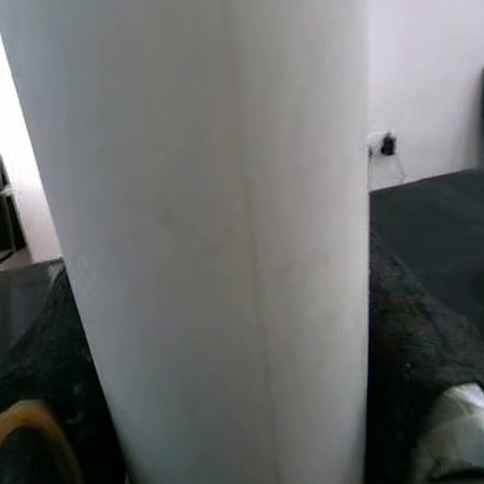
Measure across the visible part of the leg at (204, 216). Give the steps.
True size ≈ 3.8 cm
Endpoints: (52, 216), (367, 216)
Apparent size = 367 - 52 = 315 px
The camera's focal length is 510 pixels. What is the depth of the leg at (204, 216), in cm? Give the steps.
Depth = focal length × true size / apparent size = 510 × 3.8 / 315 = 6.2 cm
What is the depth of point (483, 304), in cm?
35.4
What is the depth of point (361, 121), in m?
0.06
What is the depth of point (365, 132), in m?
0.07
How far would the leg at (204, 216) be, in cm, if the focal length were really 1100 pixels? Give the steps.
Depth = focal length × true size / apparent size = 1100 × 3.8 / 315 = 13.3 cm
